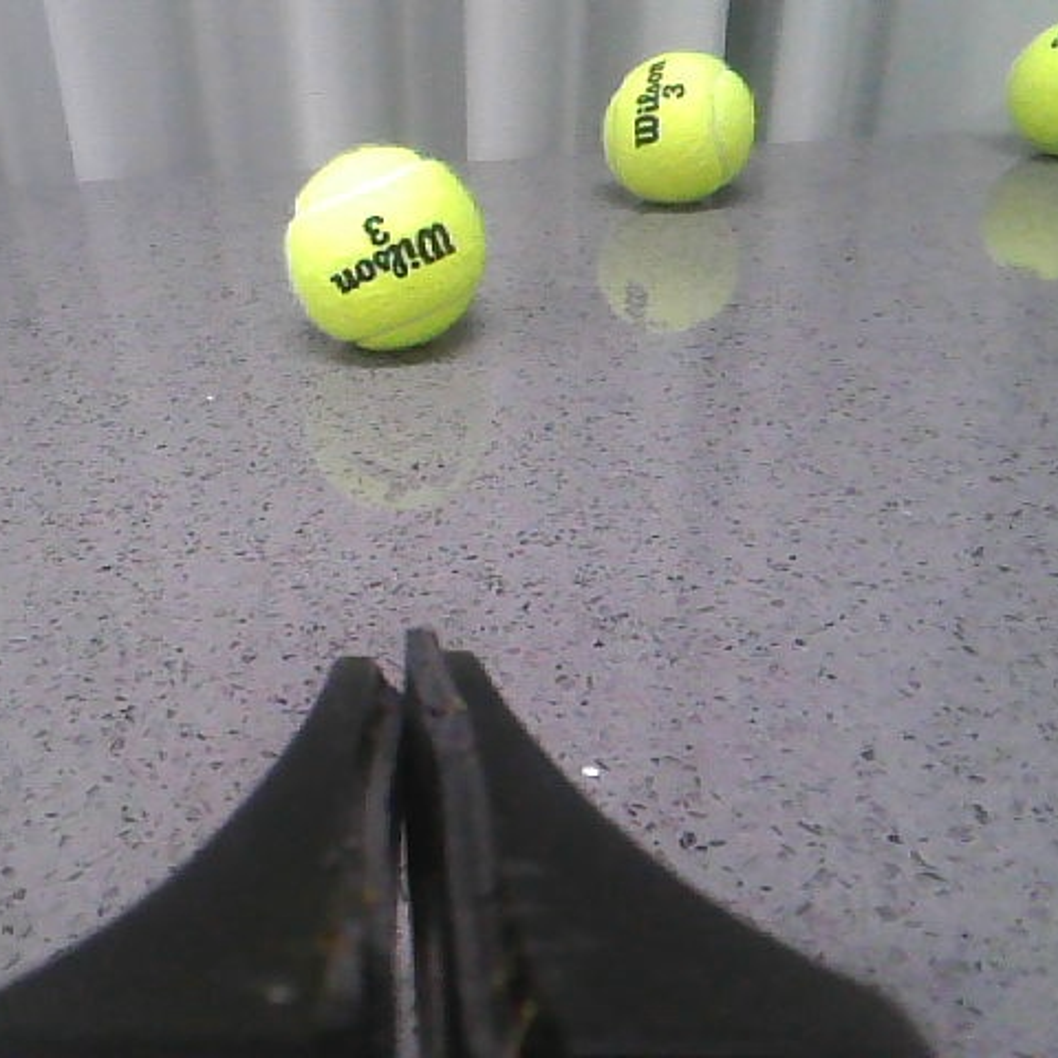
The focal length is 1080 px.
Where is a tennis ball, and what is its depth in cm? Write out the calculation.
Pixel: (386, 247)
Opposite edges: (384, 146), (384, 349)
Apparent size = 349 - 146 = 203 px
Actual size ≈ 6.6 cm
Distance from the camera = focal length × actual size / apparent size = 1080 × 6.6 / 203 = 35.1 cm
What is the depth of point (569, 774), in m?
0.195
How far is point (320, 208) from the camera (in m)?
0.351
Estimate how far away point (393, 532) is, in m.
0.273
